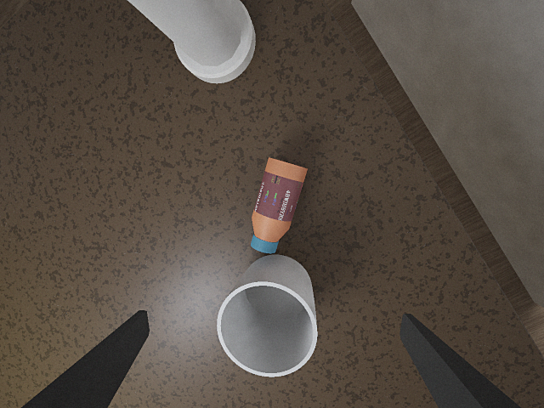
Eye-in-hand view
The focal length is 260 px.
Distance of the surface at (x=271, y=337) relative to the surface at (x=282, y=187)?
17.2 cm
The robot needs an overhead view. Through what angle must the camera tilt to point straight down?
10 deg
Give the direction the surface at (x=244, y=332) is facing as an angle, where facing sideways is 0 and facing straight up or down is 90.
2 deg
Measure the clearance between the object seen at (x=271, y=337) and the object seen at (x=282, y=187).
0.9 cm
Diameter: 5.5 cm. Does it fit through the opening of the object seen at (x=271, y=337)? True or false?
True
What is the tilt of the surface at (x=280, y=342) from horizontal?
88 deg
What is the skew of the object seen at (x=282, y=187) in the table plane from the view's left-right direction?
74 deg
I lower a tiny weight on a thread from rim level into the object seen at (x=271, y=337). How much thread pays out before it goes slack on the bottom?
8.4 cm
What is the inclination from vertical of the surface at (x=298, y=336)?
2 deg
